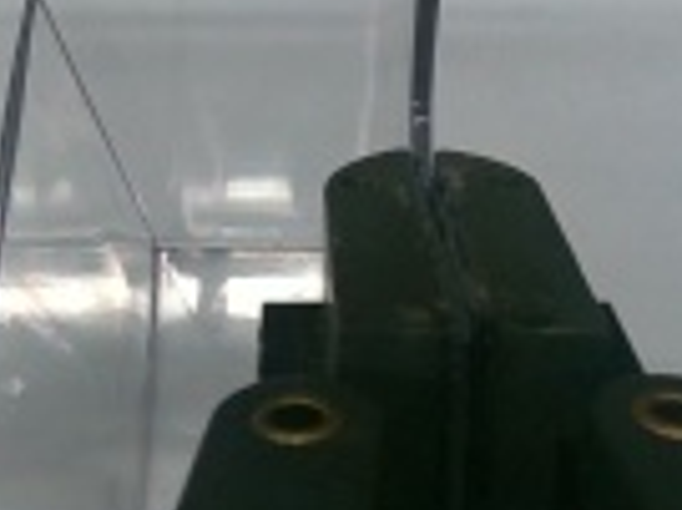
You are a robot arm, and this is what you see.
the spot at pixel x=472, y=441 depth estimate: 8.0 cm.
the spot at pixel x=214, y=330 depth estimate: 18.8 cm.
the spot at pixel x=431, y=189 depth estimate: 9.6 cm.
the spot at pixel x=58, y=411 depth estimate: 18.3 cm.
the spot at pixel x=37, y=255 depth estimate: 19.1 cm.
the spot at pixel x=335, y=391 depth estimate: 7.4 cm.
